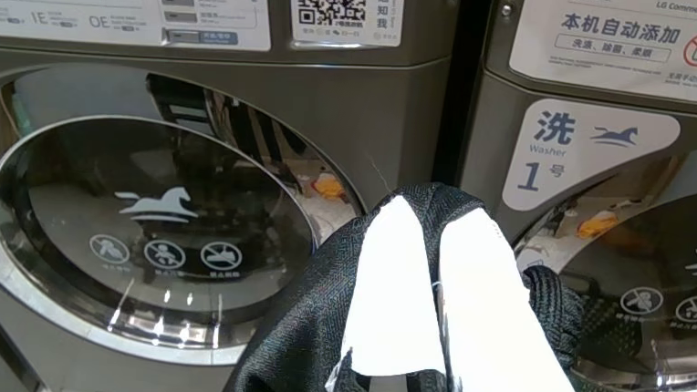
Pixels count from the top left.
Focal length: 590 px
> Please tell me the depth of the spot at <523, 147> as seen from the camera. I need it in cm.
I'd say 60.7 cm.
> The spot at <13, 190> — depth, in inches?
Its depth is about 28.9 in.
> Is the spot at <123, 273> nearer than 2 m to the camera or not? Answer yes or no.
Yes.
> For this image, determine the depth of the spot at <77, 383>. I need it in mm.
1053 mm, roughly.
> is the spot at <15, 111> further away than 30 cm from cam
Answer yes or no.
Yes.
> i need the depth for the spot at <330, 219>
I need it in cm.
I'd estimate 74.0 cm.
